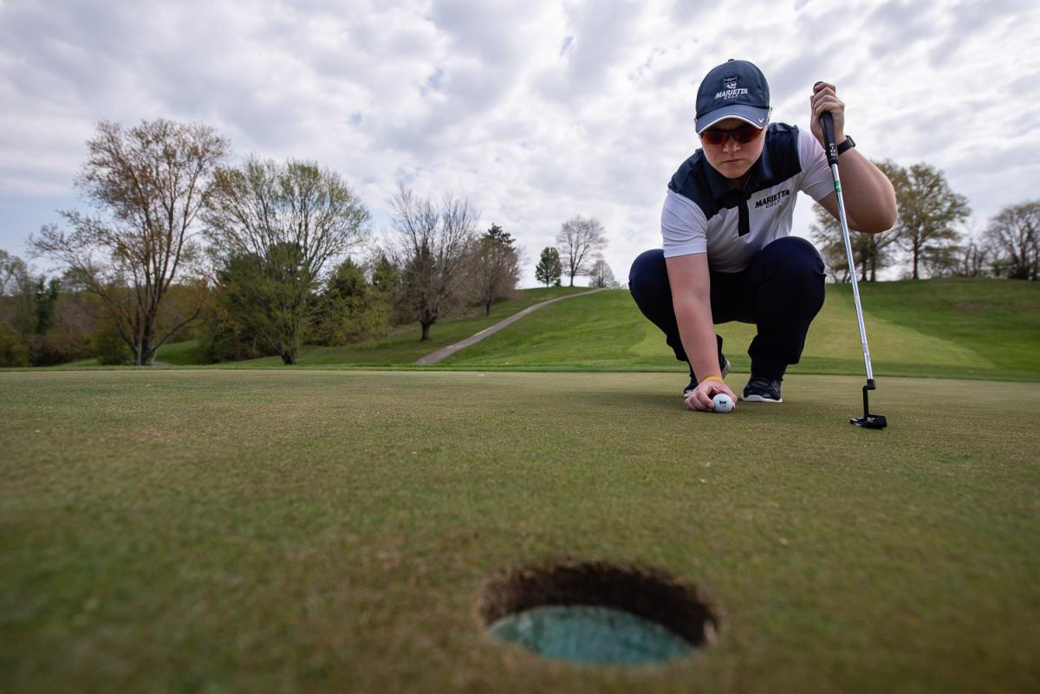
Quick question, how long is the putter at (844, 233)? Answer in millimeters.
Roughly 774 millimeters.
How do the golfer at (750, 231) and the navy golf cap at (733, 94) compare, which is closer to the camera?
The navy golf cap.
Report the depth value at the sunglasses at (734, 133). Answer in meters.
Roughly 1.510 meters.
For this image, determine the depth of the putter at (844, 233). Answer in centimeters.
Roughly 160.0 centimeters.
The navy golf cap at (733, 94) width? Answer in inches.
Roughly 7.0 inches.
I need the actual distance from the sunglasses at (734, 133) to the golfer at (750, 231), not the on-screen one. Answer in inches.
Roughly 11.9 inches.
